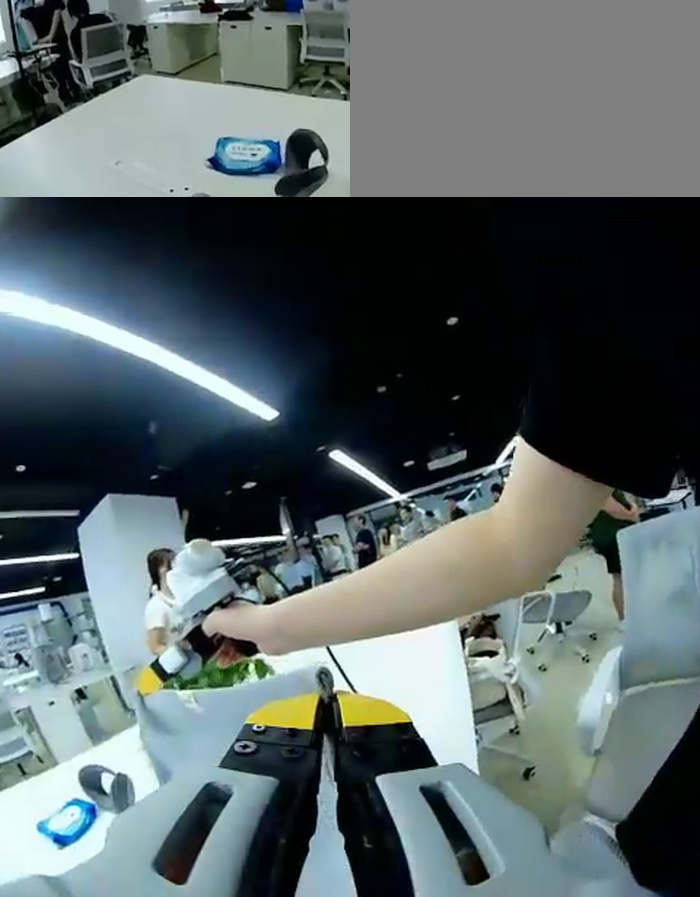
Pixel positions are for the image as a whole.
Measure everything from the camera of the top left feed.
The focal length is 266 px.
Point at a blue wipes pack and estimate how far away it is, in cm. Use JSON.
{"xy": [246, 156], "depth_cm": 62.8}
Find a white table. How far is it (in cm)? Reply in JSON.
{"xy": [158, 127], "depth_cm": 86.0}
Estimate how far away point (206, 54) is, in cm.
438.4
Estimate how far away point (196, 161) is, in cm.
67.2
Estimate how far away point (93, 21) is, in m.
2.275
